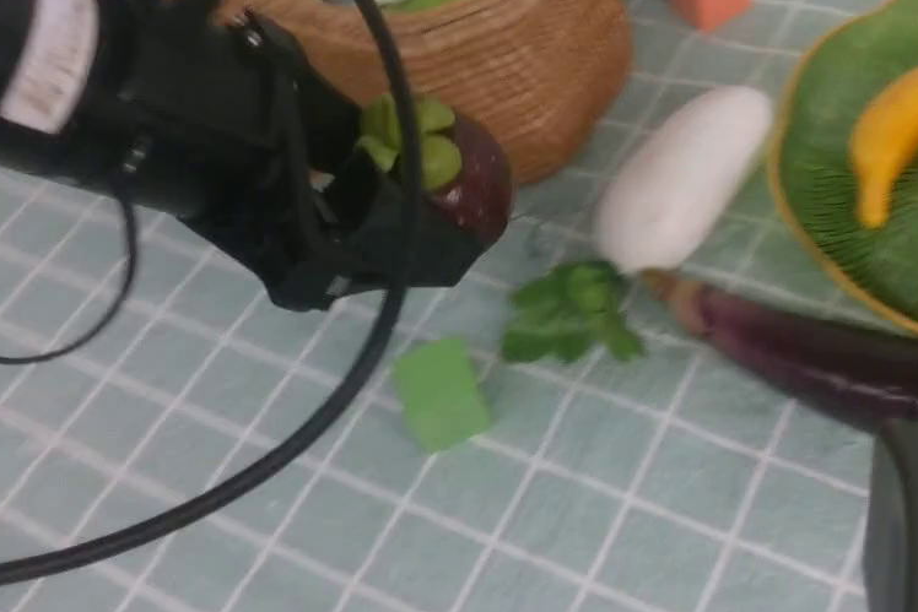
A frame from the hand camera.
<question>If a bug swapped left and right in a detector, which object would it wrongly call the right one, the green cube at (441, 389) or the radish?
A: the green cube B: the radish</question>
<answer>A</answer>
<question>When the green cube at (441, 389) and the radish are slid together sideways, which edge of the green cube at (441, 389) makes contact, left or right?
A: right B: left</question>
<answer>A</answer>
